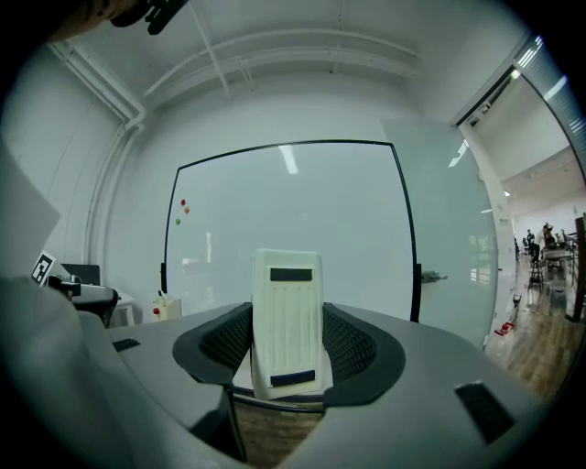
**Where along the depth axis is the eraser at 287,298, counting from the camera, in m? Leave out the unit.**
0.090

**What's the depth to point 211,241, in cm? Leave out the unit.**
56.5

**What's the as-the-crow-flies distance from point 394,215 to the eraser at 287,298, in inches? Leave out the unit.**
22.9

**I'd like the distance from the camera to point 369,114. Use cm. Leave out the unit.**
65.5

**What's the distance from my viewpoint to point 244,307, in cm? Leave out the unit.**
8.3

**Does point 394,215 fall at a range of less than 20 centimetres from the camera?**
Nope.

